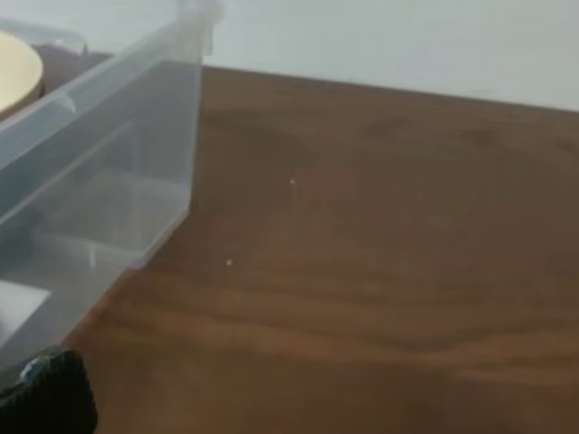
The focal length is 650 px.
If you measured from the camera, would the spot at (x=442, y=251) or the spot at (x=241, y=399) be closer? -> The spot at (x=241, y=399).
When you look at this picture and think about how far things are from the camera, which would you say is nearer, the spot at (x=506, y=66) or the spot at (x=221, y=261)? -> The spot at (x=221, y=261).
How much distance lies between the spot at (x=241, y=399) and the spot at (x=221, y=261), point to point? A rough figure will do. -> Roughly 102 mm.
